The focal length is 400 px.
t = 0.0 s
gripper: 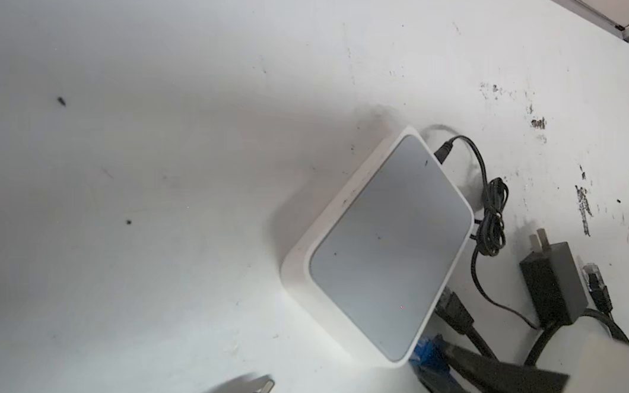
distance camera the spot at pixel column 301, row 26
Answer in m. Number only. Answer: 0.225
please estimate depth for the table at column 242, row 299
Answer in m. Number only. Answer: 0.177
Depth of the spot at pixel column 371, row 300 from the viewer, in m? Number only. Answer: 0.178
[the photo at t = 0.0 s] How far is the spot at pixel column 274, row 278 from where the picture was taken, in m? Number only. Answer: 0.185
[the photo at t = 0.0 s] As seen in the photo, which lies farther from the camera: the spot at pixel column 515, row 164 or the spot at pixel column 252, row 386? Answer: spot at pixel column 515, row 164
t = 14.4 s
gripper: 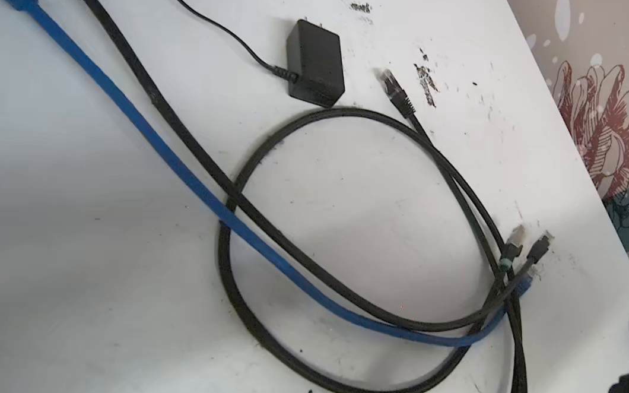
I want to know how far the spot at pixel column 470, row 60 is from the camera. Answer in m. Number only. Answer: 0.463
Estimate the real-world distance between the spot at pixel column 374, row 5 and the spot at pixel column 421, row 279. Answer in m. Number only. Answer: 0.262
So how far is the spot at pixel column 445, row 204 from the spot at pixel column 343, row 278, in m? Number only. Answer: 0.131
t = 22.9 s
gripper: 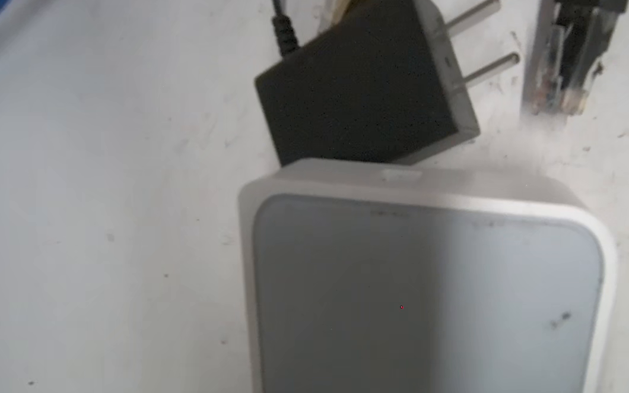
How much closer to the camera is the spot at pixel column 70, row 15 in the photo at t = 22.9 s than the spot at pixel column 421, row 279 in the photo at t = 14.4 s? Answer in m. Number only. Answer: 0.094
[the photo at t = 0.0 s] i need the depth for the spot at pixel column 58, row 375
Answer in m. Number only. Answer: 0.146
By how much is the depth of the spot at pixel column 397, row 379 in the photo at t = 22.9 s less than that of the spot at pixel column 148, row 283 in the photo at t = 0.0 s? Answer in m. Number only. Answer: 0.089
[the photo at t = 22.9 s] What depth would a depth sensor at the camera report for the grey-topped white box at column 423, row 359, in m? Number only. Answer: 0.072
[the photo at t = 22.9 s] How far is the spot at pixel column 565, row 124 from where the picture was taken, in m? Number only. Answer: 0.090
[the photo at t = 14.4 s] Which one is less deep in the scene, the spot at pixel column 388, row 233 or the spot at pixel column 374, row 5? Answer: spot at pixel column 388, row 233
